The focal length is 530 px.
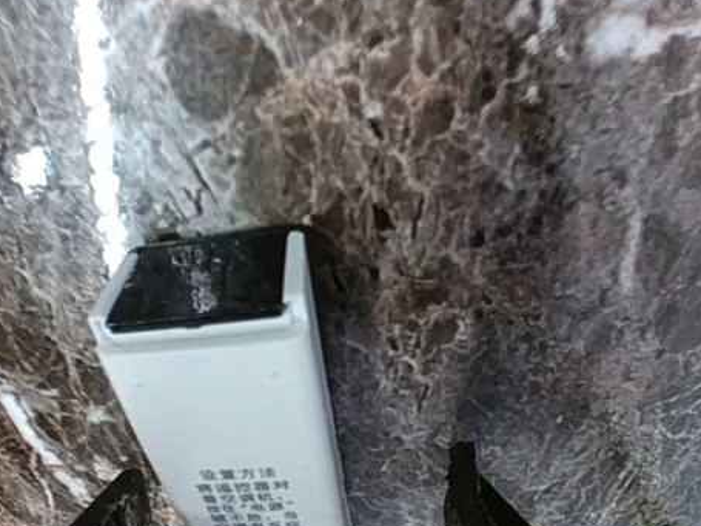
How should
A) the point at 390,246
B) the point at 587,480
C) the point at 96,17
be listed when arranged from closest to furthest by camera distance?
1. the point at 96,17
2. the point at 390,246
3. the point at 587,480

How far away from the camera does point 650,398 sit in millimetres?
114

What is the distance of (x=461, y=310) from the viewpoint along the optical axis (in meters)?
0.10

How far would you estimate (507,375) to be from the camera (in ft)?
0.34

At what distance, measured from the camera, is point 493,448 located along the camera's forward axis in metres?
0.12

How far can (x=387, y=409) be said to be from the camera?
0.345 feet

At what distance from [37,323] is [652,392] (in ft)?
0.45

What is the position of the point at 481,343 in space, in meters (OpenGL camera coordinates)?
(0.025, -0.015, -0.099)

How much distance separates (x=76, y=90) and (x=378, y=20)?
47mm

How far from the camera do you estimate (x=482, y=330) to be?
0.10m

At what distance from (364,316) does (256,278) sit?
0.03 meters

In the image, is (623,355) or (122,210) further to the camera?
(623,355)

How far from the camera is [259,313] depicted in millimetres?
64

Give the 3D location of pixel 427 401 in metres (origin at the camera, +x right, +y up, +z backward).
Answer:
(0.016, -0.028, -0.105)

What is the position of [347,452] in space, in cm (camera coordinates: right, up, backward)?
(0.0, -4.1, -11.1)

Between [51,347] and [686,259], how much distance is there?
130 mm

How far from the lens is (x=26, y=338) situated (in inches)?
3.56

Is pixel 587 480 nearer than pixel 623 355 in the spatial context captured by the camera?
No

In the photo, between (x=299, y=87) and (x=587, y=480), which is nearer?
(x=299, y=87)

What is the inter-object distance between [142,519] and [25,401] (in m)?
0.04

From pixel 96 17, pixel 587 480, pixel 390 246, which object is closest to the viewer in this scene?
pixel 96 17

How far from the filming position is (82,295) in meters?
0.09

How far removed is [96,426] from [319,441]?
0.196 ft
